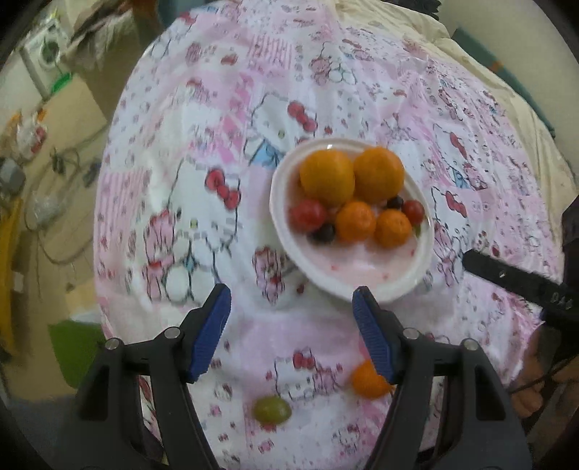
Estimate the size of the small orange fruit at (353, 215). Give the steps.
True size: about 3.9 cm
Opposite edges: (351, 201), (358, 241)
Size in the image = sqrt((358 - 351)^2 + (241 - 201)^2) = 41 px
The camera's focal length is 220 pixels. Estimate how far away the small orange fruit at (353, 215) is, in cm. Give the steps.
Distance from the camera = focal length * true size / size in the image = 220 * 3.9 / 41 = 20.9 cm
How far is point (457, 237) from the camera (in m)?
0.243
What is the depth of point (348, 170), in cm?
20.7
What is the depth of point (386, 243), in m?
0.224
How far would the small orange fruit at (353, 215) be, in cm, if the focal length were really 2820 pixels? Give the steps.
Distance from the camera = focal length * true size / size in the image = 2820 * 3.9 / 41 = 268.2 cm
